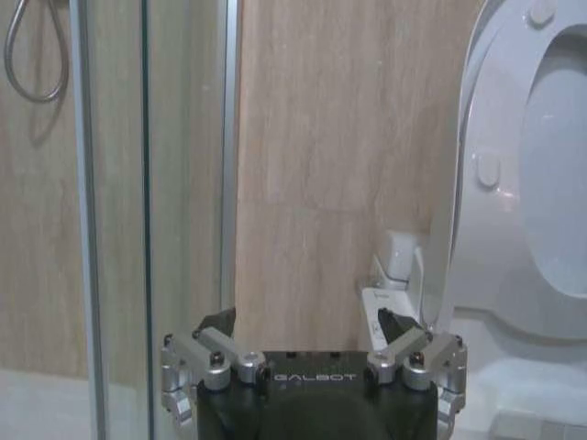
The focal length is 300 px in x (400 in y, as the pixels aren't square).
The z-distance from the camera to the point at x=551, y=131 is 0.494 m.
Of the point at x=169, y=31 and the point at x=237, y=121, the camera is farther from the point at x=237, y=121.
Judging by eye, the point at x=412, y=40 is 0.750 m from the camera.
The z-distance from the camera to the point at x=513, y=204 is 0.429 m.
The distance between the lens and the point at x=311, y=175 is 0.799 m.
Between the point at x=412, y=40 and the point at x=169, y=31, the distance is 0.576 m.
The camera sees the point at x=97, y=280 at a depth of 0.393 m.
